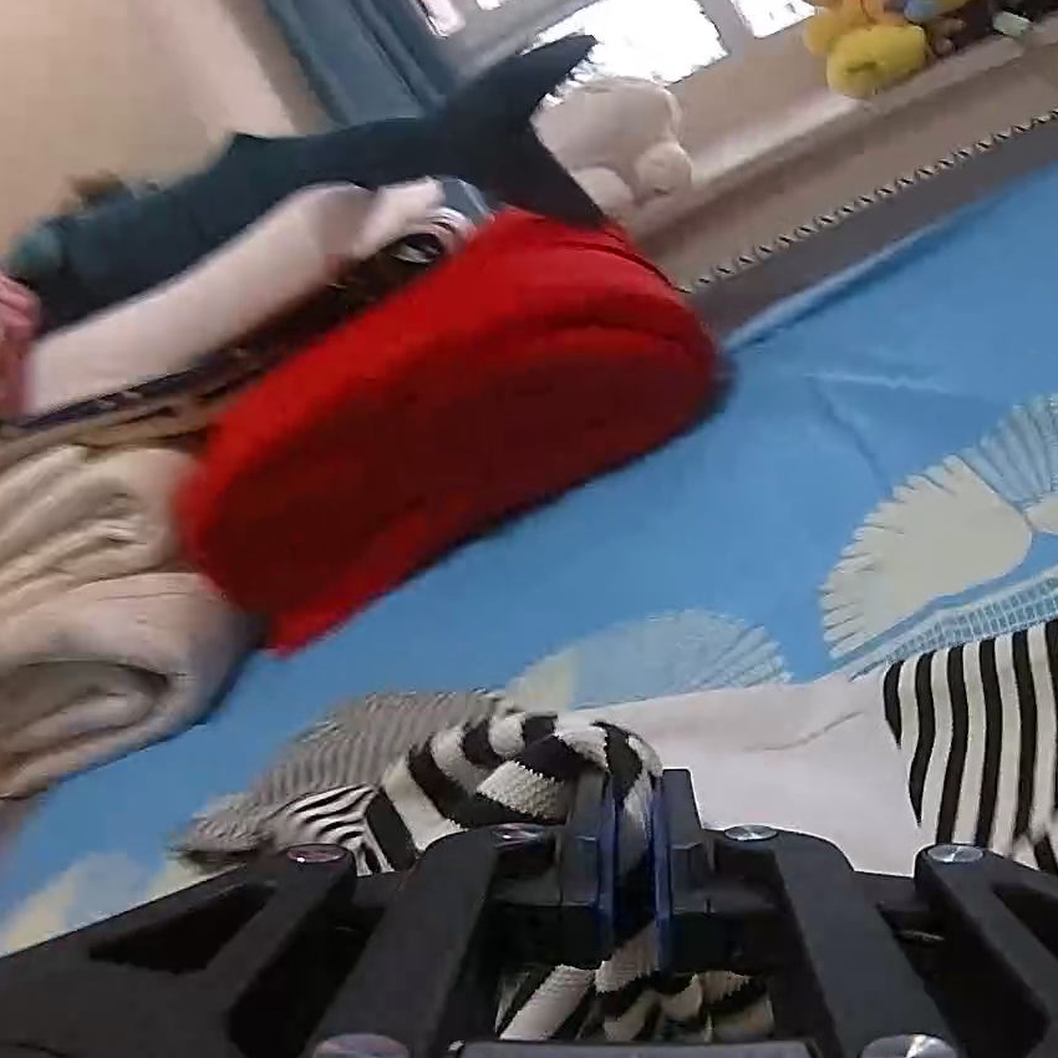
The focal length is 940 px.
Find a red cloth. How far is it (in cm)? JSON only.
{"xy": [544, 356], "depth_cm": 84.9}
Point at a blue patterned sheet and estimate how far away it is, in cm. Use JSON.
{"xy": [972, 435], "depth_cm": 61.5}
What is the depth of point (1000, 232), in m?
0.90
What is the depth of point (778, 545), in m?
0.64
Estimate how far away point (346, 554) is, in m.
0.95
